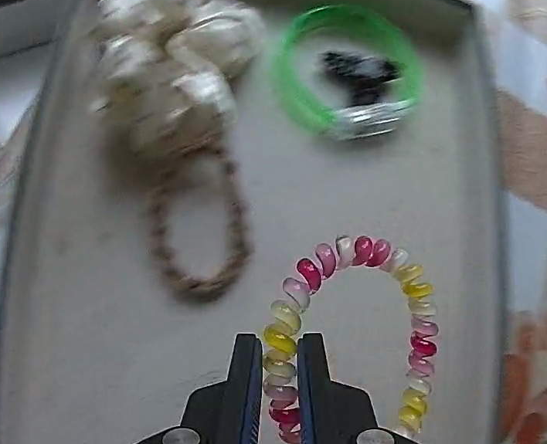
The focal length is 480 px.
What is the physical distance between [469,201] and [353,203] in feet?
0.217

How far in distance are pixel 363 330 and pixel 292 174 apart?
0.079 meters

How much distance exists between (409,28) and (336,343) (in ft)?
0.586

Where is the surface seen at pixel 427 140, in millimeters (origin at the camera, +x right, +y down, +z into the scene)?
(82, -43, 242)

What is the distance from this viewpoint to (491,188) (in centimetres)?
21.4

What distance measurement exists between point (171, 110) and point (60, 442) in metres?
0.147

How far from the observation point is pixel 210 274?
7.93 inches

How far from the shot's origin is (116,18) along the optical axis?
0.181 metres

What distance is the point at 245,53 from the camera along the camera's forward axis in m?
0.208

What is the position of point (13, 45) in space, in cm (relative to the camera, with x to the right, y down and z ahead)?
(-49.7, -33.8, 76.7)

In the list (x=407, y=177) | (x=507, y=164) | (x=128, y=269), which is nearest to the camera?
(x=128, y=269)

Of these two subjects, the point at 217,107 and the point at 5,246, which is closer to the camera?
the point at 5,246

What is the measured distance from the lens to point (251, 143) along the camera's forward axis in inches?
8.63

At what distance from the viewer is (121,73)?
155 millimetres

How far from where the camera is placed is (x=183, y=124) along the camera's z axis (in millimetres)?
188

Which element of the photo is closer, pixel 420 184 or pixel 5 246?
pixel 5 246

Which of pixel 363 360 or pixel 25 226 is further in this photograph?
pixel 363 360

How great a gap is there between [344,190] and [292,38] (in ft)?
0.264

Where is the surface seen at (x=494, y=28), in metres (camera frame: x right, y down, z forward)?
(0.149, -0.132, 0.280)

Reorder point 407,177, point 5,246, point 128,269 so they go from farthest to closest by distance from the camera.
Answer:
point 407,177 → point 128,269 → point 5,246

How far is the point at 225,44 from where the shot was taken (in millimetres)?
200

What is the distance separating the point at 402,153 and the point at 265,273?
9.5cm

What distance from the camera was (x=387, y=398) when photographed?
0.207 meters
